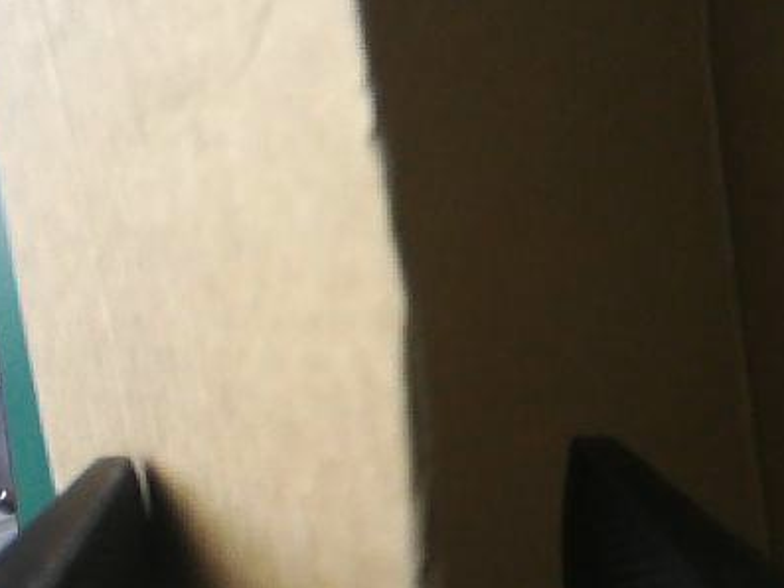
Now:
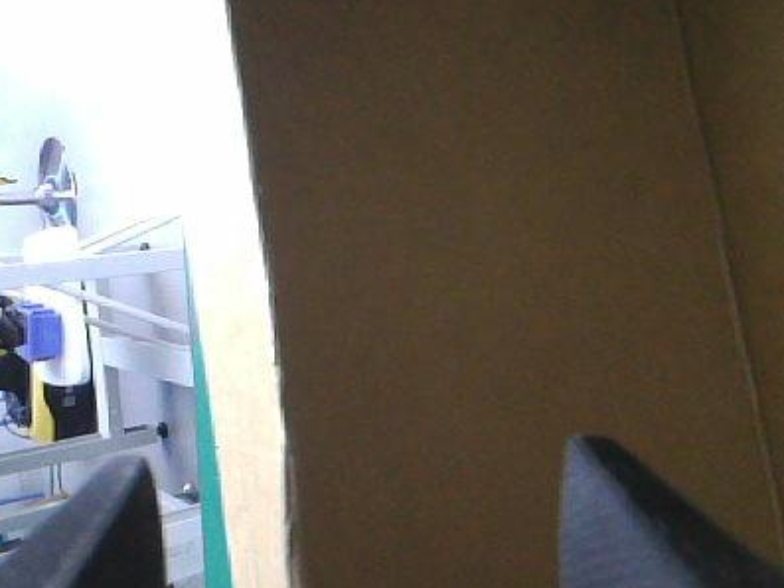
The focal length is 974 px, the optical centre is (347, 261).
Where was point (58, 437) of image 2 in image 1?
out of view
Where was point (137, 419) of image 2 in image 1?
out of view
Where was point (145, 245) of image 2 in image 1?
out of view
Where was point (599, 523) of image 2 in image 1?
on the gripper
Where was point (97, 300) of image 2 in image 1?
out of view
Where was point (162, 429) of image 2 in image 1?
out of view
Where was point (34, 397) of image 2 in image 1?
out of view
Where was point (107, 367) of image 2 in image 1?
out of view
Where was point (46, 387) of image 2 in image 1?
out of view
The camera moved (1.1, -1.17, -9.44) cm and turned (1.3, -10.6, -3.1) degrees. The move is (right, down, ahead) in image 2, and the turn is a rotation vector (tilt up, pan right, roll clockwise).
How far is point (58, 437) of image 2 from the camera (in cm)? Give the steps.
Match in image 1: out of view, so can't triangulate
Estimated depth ≈ 297.6 cm
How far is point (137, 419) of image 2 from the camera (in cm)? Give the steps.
Match in image 1: out of view, so can't triangulate
Estimated depth ≈ 290.5 cm
